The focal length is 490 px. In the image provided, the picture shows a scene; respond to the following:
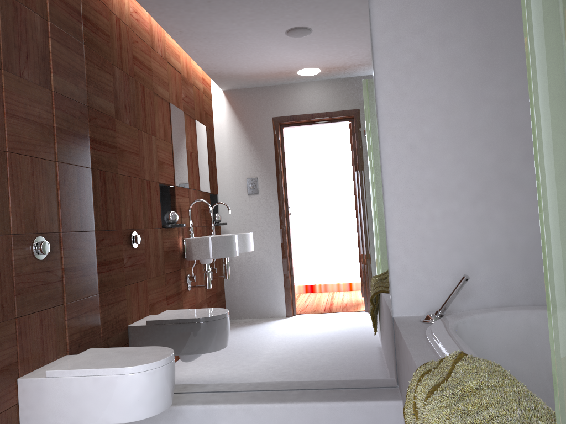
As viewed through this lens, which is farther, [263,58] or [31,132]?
[263,58]

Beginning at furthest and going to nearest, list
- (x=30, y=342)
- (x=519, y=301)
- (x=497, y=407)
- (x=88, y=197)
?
(x=88, y=197) → (x=519, y=301) → (x=30, y=342) → (x=497, y=407)

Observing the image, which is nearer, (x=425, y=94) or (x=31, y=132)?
(x=31, y=132)

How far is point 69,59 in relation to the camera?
235 cm

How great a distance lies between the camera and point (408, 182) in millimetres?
2297

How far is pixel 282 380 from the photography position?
2.34 metres

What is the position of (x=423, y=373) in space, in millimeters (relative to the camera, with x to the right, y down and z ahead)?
(399, 458, 1389)

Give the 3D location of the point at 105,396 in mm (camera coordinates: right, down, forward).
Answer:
(-650, 674, 1793)

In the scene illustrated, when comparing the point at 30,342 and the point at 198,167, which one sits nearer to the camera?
the point at 30,342

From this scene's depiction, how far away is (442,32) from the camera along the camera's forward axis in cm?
229

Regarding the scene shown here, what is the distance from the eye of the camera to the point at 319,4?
2.34 m

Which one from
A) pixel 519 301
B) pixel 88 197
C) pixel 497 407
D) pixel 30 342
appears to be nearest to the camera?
pixel 497 407

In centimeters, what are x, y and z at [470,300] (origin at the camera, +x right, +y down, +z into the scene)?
(86, 41, 225)

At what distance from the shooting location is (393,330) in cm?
229

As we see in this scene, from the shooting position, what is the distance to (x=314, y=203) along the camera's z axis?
2.33 m

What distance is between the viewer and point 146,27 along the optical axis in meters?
2.46

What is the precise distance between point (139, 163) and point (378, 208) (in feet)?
3.93

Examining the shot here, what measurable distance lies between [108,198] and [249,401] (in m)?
1.20

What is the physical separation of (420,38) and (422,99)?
287 mm

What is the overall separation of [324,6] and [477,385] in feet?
6.09

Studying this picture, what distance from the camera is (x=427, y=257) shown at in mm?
2280

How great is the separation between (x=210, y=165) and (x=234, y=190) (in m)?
0.17

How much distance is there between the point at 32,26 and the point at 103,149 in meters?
0.63
